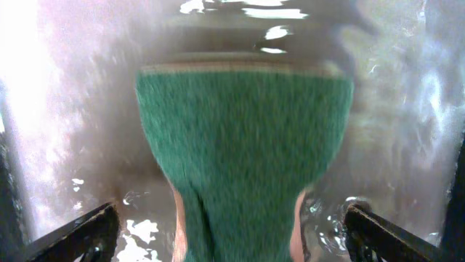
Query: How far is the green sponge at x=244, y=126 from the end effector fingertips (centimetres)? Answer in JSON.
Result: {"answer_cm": 4.8}
